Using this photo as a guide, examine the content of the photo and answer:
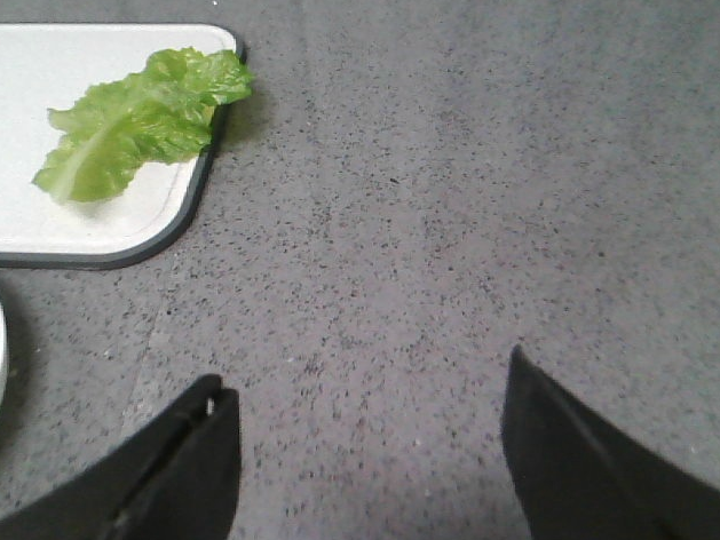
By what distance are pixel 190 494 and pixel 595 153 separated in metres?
0.343

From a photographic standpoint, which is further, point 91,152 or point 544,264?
point 91,152

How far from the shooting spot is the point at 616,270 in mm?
307

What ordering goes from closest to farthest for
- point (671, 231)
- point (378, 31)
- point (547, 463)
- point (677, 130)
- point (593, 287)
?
point (547, 463) < point (593, 287) < point (671, 231) < point (677, 130) < point (378, 31)

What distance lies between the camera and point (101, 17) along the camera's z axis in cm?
48.1

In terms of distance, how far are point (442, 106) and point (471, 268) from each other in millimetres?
142

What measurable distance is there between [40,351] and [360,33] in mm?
330

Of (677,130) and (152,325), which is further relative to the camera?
(677,130)

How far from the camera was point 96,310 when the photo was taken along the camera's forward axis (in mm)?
299

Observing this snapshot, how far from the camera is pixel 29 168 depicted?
35.9 cm

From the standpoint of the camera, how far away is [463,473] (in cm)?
24.5

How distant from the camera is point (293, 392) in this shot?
269 millimetres

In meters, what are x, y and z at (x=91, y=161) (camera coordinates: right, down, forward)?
(-0.158, -0.064, 0.332)

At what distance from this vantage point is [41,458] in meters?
0.252

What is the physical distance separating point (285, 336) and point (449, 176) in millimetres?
148

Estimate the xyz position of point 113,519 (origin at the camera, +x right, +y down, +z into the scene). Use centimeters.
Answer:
(-2.9, 2.9, 6.7)

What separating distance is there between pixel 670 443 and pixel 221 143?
30.7 cm

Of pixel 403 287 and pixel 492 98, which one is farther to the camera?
pixel 492 98

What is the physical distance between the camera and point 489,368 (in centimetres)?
27.4

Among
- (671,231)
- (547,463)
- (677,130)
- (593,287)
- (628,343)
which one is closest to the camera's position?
(547,463)

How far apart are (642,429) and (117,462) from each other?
0.240 metres

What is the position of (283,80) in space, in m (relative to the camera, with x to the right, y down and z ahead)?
(-0.057, -0.142, 0.419)

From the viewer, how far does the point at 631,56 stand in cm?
42.6
